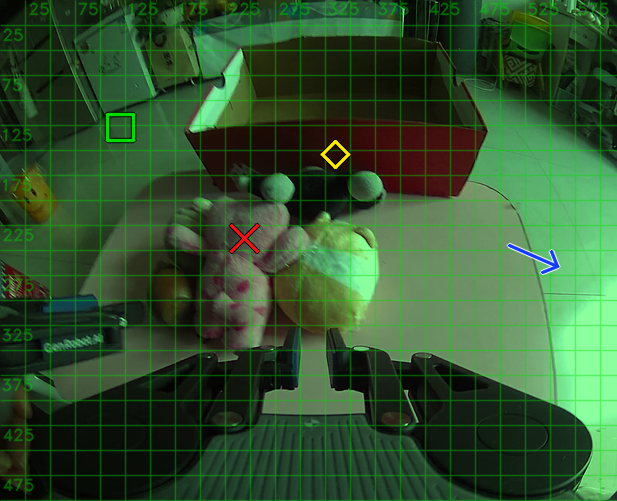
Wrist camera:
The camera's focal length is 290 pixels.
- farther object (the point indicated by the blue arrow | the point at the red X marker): The point indicated by the blue arrow.
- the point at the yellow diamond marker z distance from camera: 25.2 centimetres.
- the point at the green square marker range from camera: 123.7 centimetres.
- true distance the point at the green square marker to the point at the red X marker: 164.8 centimetres.
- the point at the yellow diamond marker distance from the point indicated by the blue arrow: 64.9 centimetres.
